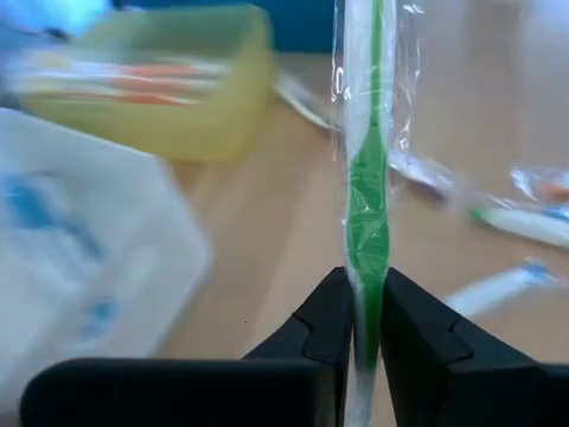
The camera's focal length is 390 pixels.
(1) Estimate the camera's range to the spot at pixel column 247, row 261. Report lengths in centimeters.
Solution: About 26 cm from the camera.
(2) Say the depth of the spot at pixel column 16, row 203. Report lengths in centimeters.
Solution: I'd say 25 cm.
(3) How far is the spot at pixel column 208, row 223 from me, looking through this camera? Report lengths in centimeters.
Solution: Maybe 29 cm.
(4) does the spot at pixel column 256, row 373 exceed 8.6 cm in distance from the camera
Solution: no
(5) Estimate how far from the lens the spot at pixel column 202, row 144 is. Report lengths in centimeters.
Solution: Maybe 30 cm.
(6) Is the spot at pixel column 515, row 21 more than 68 cm from where the picture was taken?
Solution: no
